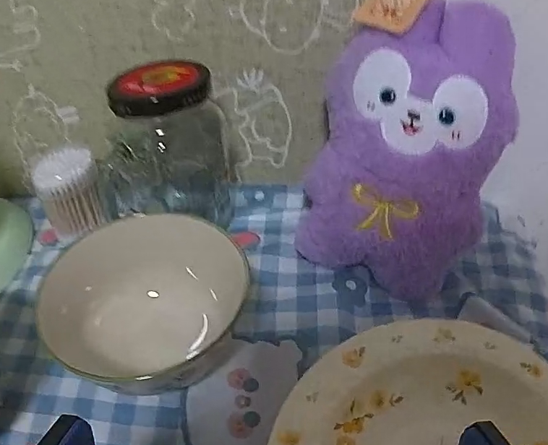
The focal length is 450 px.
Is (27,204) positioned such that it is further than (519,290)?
Yes

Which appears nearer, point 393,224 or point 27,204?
point 393,224

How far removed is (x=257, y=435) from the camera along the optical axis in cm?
23.8

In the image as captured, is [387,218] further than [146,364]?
Yes

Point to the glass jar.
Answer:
(168, 150)

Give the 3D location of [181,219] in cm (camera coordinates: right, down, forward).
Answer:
(-5.9, -0.3, 28.3)

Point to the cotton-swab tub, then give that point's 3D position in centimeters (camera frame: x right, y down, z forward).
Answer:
(70, 186), at (-16.0, -3.3, 32.6)

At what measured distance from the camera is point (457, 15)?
0.268 meters

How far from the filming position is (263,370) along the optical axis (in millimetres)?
272

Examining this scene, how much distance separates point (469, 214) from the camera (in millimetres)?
286

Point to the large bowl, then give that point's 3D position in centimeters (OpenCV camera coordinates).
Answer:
[142,298], at (-8.6, 4.8, 27.9)

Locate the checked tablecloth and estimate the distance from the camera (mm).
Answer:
(139, 439), 234 mm

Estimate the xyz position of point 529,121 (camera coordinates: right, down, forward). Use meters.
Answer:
(0.234, -0.102, 0.357)

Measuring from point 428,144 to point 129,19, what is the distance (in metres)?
0.242

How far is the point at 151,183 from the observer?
295mm

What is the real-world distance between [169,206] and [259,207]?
4.14 inches

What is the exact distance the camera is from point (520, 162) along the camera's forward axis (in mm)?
385

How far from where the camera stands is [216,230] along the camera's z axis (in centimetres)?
27.3

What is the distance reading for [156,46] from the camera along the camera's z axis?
33.2 centimetres

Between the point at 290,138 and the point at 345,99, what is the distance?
0.324ft

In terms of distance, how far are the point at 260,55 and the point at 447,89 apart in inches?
5.85
